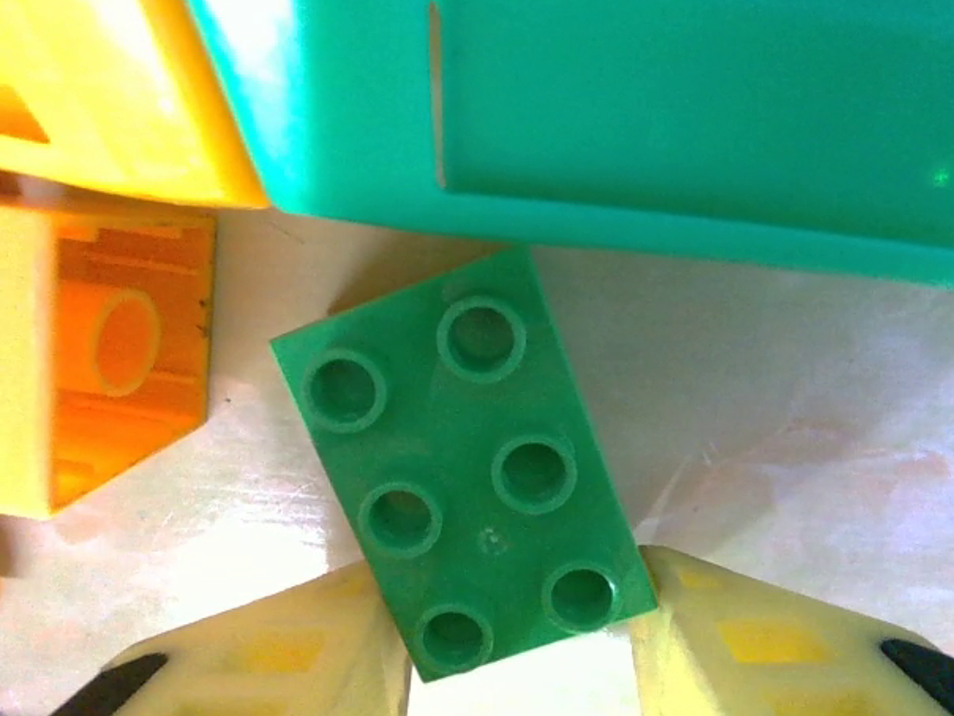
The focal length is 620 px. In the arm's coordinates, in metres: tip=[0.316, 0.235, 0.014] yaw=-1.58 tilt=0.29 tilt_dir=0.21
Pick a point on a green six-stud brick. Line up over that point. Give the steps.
Green six-stud brick: at (466, 482)
Where the gripper would land: (521, 582)
Gap right in the image ≈ -0.005 m
Gap up in the image ≈ 0.023 m
Image right, in the arm's axes = (cos(yaw), sin(yaw)) = (cos(-1.58), sin(-1.58)) = (-0.009, -1.000)
Image up, in the arm's axes = (-sin(yaw), cos(yaw)) = (1.000, -0.009)
Move = gap right × image right + gap up × image up = -0.005 × (-0.009, -1.000) + 0.023 × (1.000, -0.009) = (0.023, 0.005) m
Target = tip + move = (0.316, 0.235) + (0.023, 0.005) = (0.339, 0.240) m
Length of the move = √(0.023² + 0.005²) = 0.024 m
Lined up before moving (within 0.02 m)? 0.024 ≥ 0.02, so no
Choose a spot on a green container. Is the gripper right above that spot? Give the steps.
Green container: at (711, 103)
Where the gripper would land: (521, 582)
Gap right in the image ≈ 0.017 m
Gap up in the image ≈ 0.059 m
Image right, in the arm's axes = (cos(yaw), sin(yaw)) = (cos(-1.58), sin(-1.58)) = (-0.009, -1.000)
Image up, in the arm's axes = (-sin(yaw), cos(yaw)) = (1.000, -0.009)
Move = gap right × image right + gap up × image up = 0.017 × (-0.009, -1.000) + 0.059 × (1.000, -0.009) = (0.059, -0.018) m
Target = tip + move = (0.316, 0.235) + (0.059, -0.018) = (0.375, 0.217) m
Length of the move = √(0.059² + (-0.018)²) = 0.062 m
Lined up (within 0.02 m)? 0.062 ≥ 0.02, so no
